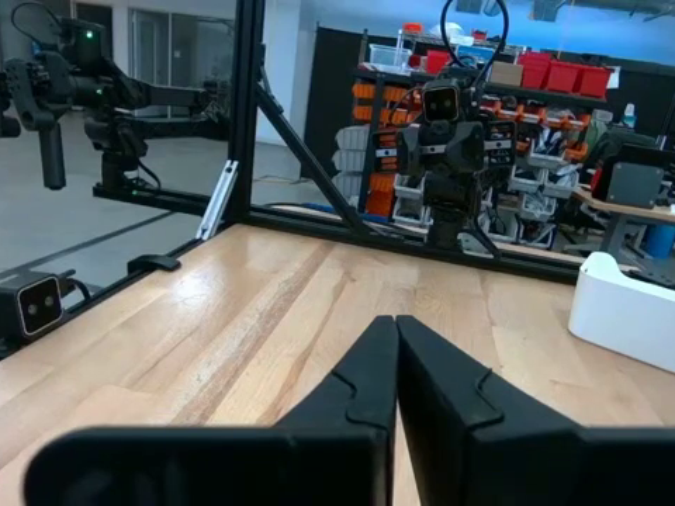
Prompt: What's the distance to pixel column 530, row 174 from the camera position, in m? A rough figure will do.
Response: About 2.23 m from the camera.

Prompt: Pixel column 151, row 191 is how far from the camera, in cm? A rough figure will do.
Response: That's 82 cm.

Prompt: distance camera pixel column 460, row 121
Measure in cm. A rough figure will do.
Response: Its depth is about 56 cm.

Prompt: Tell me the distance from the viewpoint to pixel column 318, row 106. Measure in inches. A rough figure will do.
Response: About 146 in.

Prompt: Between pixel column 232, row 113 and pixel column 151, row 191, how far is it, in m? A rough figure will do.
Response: Best guess: 0.22 m.

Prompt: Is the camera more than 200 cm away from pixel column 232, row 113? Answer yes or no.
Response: no

